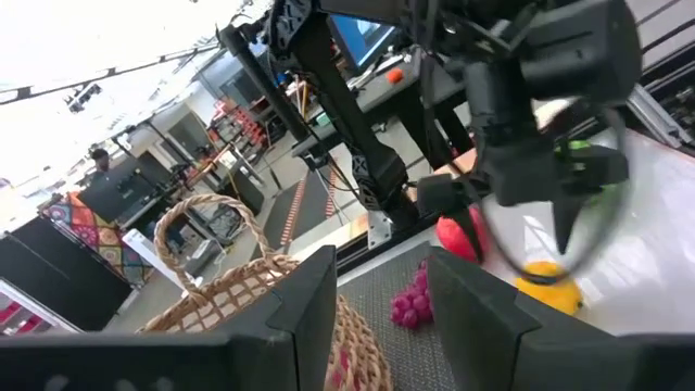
Counting only the direction the gripper points, the basket at x=358, y=370 is ahead of the jaw tips by 13.6 cm.
The sideways and vertical offset from the gripper's axis to the basket at x=358, y=370 is 0.4 cm to the left and 18.6 cm down.
